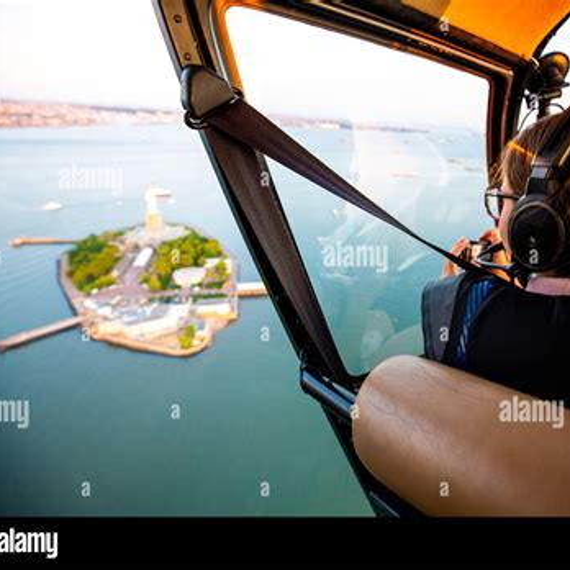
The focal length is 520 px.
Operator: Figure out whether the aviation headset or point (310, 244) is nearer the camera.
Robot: the aviation headset
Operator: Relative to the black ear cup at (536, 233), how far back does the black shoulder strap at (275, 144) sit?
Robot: 11.8 cm
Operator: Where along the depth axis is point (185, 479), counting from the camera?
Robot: 99.5 cm
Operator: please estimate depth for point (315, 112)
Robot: 93.1 cm
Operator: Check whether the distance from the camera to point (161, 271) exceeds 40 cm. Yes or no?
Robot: yes
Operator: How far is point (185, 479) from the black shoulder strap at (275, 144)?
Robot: 67.1 cm
